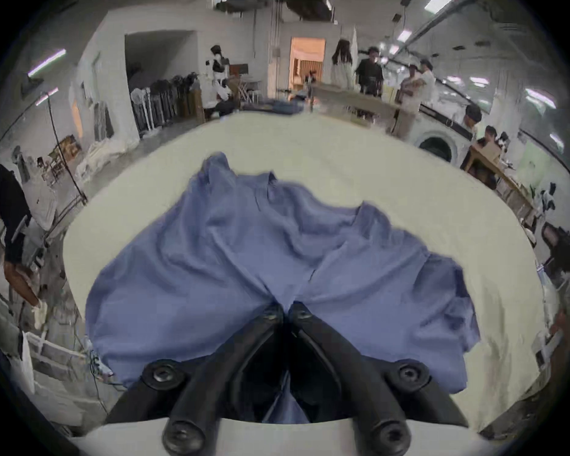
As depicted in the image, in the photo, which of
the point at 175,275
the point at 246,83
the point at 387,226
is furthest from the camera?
the point at 246,83

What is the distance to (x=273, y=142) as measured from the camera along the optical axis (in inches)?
16.37

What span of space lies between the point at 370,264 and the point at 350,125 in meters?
0.79

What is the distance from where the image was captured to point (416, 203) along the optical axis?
29.7 cm

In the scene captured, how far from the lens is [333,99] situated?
114.1cm

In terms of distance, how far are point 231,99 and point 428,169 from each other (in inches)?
137.55

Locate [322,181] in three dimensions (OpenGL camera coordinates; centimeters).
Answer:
(6.9, 8.4, -30.4)

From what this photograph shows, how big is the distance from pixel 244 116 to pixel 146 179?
521mm

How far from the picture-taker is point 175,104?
3.00 metres

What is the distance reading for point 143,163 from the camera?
0.34m

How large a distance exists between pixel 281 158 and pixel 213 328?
334 millimetres

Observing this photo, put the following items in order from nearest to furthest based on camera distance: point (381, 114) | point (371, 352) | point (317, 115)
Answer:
point (371, 352), point (317, 115), point (381, 114)

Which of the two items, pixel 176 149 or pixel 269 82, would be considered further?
pixel 269 82

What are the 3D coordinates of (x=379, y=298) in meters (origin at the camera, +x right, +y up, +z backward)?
(0.096, -0.072, -0.151)

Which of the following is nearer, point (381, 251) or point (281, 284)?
point (281, 284)

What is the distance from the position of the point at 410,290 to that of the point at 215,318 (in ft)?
0.67

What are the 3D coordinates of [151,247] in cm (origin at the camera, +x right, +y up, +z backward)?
(-17.0, -2.5, -17.7)

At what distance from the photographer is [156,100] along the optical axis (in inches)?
96.45

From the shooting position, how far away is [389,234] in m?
0.22

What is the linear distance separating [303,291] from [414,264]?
0.469 feet

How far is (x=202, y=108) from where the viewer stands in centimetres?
336.7

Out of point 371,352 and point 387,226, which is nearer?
point 371,352

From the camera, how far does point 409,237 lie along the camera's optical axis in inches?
8.74
